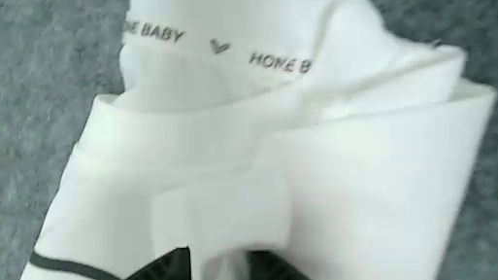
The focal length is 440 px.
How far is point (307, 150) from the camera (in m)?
0.129
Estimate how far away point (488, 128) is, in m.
0.125
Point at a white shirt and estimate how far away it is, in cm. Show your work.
Position in the image: (324, 176)
Edges: (78, 144), (438, 265)
Size in pixels = √((438 - 78)² + (265 - 144)²) = 380 px
True size ≈ 11.7 cm
Depth = focal length × true size / size in pixels = 440 × 11.7 / 380 = 13.5 cm
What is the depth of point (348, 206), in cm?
12.6
